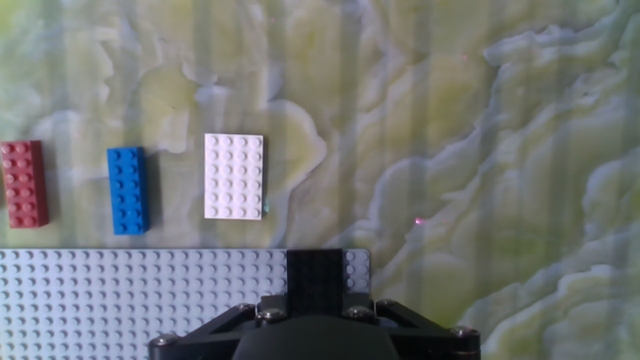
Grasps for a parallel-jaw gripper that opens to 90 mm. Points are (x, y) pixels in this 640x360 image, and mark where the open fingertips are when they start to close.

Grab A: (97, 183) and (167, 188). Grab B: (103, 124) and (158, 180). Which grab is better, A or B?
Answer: A

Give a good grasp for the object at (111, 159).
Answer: [[97, 190], [166, 188]]

